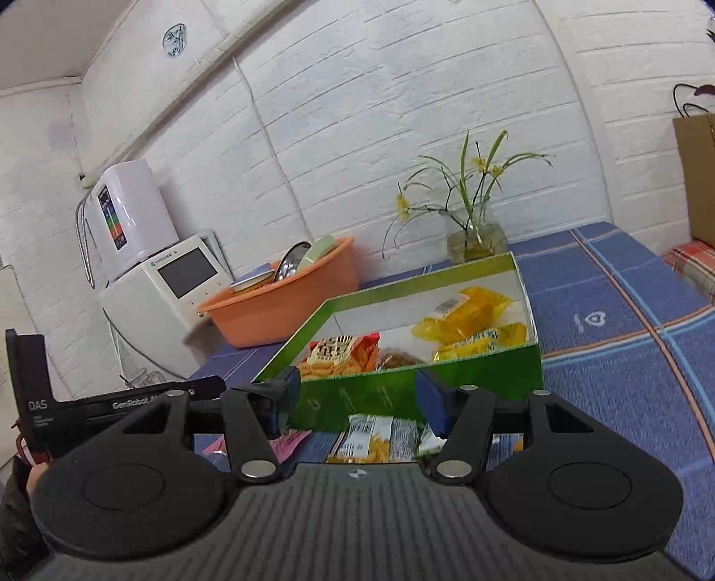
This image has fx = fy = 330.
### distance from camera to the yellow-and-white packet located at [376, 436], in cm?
22.9 centimeters

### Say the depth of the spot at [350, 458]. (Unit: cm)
21.2 centimeters

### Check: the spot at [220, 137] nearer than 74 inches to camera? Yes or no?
Yes

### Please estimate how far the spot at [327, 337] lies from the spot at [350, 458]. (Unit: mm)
279 millimeters

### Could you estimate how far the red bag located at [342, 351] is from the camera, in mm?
349 millimeters

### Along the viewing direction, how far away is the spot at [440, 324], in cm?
32.8 centimeters

